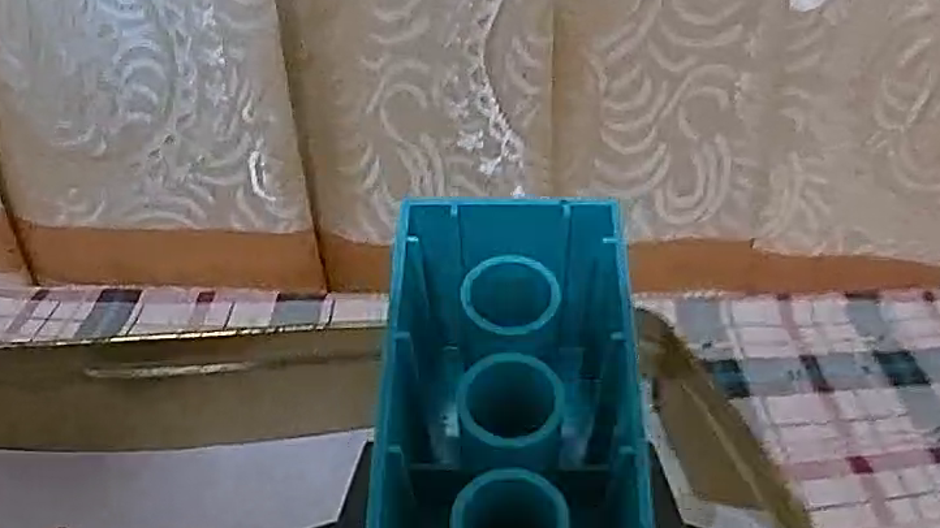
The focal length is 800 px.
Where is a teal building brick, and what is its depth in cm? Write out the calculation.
Position in the image: (511, 451)
Edge pixels: (370, 449), (651, 449)
Size in the image = 651 - 370 = 281 px
Real size: about 3.2 cm
Distance from the camera = focal length * real size / size in the image = 800 * 3.2 / 281 = 9.1 cm
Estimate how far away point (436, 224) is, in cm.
11.3
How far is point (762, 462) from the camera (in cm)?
18.7
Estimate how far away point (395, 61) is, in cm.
29.1
